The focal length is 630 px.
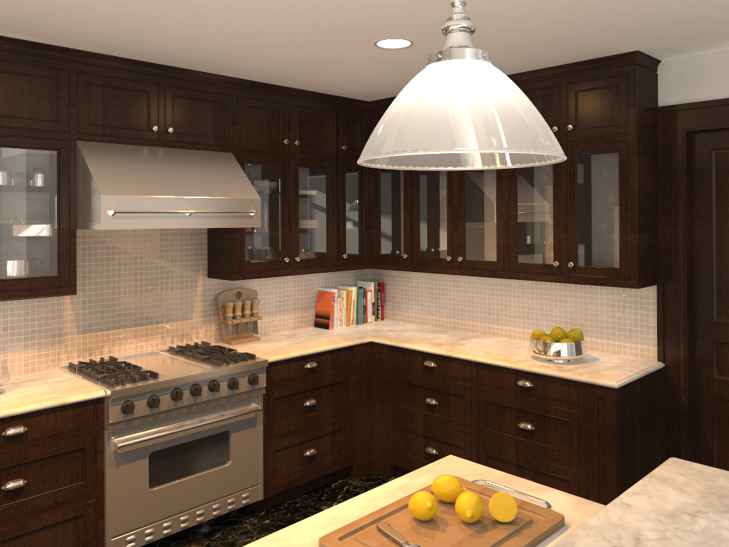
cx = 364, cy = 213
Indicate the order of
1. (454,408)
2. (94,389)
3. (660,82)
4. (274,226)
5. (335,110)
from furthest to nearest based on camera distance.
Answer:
(335,110)
(274,226)
(454,408)
(660,82)
(94,389)

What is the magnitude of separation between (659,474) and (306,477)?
276 cm

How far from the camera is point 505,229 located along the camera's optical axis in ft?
12.7

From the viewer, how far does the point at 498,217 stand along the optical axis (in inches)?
154

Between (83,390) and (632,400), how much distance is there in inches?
107

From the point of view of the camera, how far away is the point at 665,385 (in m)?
3.50

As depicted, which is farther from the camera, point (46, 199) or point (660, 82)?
point (660, 82)

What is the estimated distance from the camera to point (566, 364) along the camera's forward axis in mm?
3460

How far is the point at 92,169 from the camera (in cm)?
311

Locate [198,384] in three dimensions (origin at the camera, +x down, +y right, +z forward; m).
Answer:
(0.89, -0.87, 3.28)

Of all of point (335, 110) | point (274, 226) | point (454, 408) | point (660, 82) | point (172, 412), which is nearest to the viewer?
point (172, 412)

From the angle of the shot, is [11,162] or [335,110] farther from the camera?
[335,110]

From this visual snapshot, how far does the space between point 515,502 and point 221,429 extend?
2184 millimetres

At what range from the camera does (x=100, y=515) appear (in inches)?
117

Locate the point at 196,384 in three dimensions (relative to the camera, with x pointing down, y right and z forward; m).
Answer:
(0.89, -0.88, 3.28)

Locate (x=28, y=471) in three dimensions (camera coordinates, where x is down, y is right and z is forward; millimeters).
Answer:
(1134, -1484, 2774)

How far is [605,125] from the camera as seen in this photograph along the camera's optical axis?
3437 mm

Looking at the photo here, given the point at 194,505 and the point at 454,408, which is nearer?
the point at 194,505

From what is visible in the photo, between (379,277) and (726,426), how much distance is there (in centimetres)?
257

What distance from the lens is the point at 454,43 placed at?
95cm

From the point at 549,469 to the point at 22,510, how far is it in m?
2.55

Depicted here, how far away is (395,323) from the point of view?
4.84 m

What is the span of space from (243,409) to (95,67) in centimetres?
202
